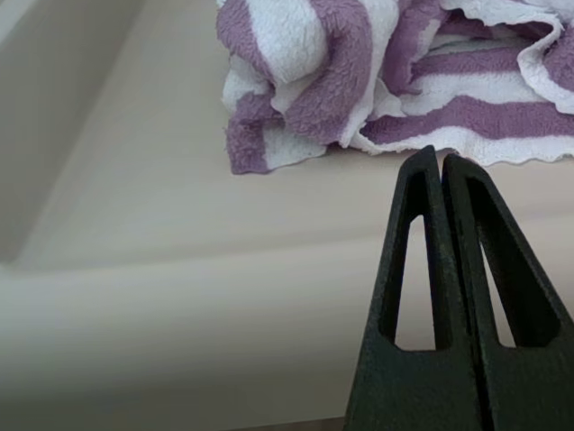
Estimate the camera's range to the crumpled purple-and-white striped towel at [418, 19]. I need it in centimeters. 25 cm, roughly.
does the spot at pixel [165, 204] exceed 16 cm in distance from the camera Yes
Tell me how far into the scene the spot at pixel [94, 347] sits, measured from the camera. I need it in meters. I'd say 0.23 m.
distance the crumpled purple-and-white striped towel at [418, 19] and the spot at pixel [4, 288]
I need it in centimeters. Best guess: 20 cm.
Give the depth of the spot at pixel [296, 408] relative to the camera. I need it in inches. Maybe 9 in.
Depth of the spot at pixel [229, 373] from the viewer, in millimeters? 220 mm from the camera.
